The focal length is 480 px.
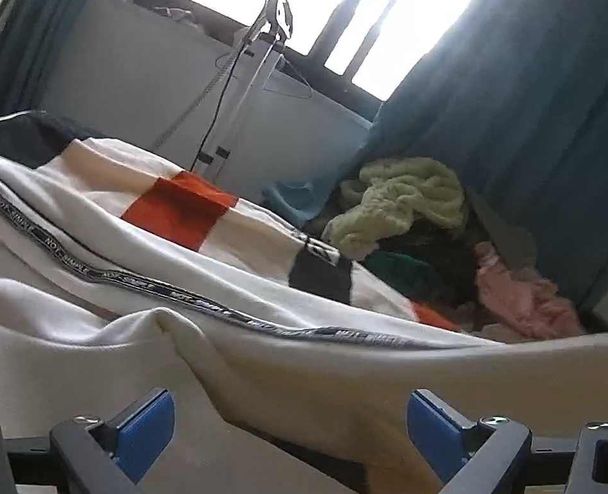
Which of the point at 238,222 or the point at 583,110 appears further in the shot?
the point at 583,110

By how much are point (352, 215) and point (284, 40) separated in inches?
26.92

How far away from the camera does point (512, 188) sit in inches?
71.81

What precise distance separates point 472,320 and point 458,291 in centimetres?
10.1

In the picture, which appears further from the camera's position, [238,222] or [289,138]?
[289,138]

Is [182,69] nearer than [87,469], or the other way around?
[87,469]

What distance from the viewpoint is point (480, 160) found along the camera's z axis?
1773 mm

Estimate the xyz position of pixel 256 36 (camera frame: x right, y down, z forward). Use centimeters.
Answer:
(-15.7, -71.5, 150.7)

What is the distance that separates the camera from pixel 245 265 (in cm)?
59.2

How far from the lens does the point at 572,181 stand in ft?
5.999

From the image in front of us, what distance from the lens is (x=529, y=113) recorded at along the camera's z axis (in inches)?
67.63

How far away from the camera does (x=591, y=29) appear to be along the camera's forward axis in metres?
1.596

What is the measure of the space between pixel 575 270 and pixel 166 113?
1.887 metres

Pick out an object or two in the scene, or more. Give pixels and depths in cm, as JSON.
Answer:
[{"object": "stand", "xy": [249, 49], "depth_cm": 157.1}]

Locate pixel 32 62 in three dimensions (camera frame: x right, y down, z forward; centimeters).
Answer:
(-100.3, -71.4, 148.8)

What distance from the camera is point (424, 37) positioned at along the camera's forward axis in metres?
1.790

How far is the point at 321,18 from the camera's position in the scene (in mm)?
1784

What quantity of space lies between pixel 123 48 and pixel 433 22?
1229mm
